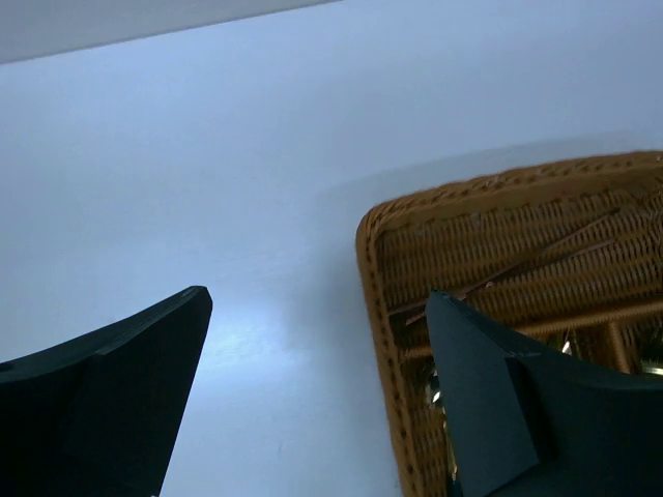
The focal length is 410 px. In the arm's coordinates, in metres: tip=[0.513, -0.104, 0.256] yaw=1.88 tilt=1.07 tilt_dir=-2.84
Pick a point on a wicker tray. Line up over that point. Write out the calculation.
Wicker tray: pixel (442, 237)
Where the gripper would land: (322, 316)
Offset right in the picture ≈ 0.112 m
Offset up in the picture ≈ 0.074 m
Picture right, in the arm's axes = (cos(yaw), sin(yaw)) = (cos(1.88), sin(1.88)) = (-0.304, 0.953)
Picture up, in the arm's axes = (-sin(yaw), cos(yaw)) = (-0.953, -0.304)
Move = offset right × picture right + offset up × picture up = 0.112 × (-0.304, 0.953) + 0.074 × (-0.953, -0.304) = (-0.105, 0.084) m
Target = tip + move = (0.513, -0.104) + (-0.105, 0.084) = (0.408, -0.020) m
Length of the move = √((-0.105)² + 0.084²) = 0.134 m
Lined up to begin with (within 0.02 m)? 0.134 ≥ 0.02, so no
